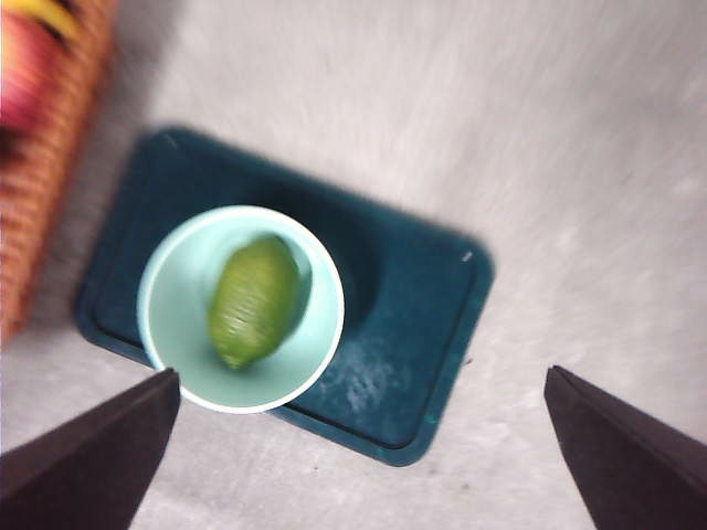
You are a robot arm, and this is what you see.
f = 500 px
Q1. According to the camera on the gripper, do we move up or down to point at the wicker basket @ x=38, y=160?
A1. Up

Q2. Figure out the distance from the fingertips to the teal bowl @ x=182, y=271. Measure in centimetres.
A2. 21.2 centimeters

Q3. alignment move for the banana? Measure in centimetres.
A3. 19.4 centimeters left; 10.4 centimeters up

Q4. so is the wicker basket left of the tool tip or what
(Y/N)
A4. Y

Q5. what's the forward distance to the dark tray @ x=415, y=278 from the fingertips along the tool axis
Measure in centimetres.
A5. 21.4 centimeters

Q6. Does the dark tray appear on the right-hand side relative to the gripper? (Y/N)
A6. Y

Q7. How far must you still advance to be level with the wicker basket? Measure in centimetres.
A7. 19.2 centimeters

